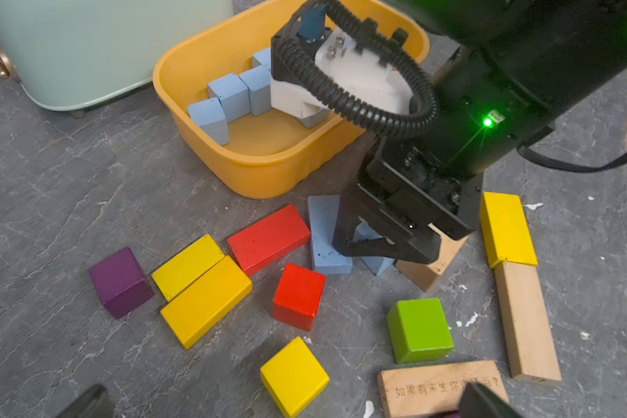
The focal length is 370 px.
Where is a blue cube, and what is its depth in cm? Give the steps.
Location: (227, 88)
Opposite edges: (221, 78), (240, 116)
Size in the image = sqrt((240 - 221)**2 + (116 - 78)**2) = 42 px
Actual size ~ 3.9 cm
Depth = focal length * actual size / size in the image = 370 * 3.9 / 42 = 34.4 cm
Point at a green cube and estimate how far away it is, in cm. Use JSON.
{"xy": [419, 331], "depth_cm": 23.4}
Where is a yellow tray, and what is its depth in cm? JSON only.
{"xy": [257, 176], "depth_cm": 27.9}
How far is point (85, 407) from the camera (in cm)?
8.2
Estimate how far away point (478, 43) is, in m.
0.149
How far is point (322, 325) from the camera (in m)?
0.265
